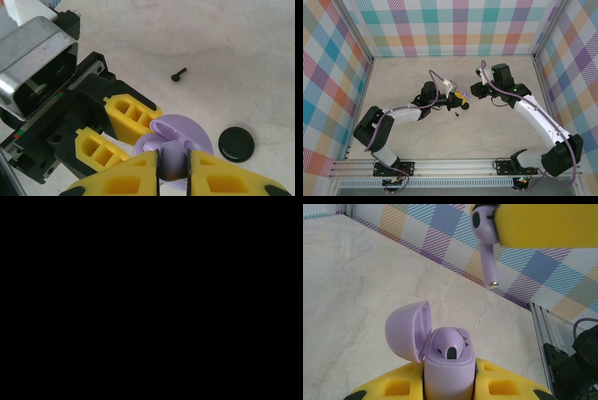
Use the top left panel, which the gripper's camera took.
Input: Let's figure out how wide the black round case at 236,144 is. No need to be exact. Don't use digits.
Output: Five centimetres
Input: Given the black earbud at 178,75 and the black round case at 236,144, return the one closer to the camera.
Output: The black round case
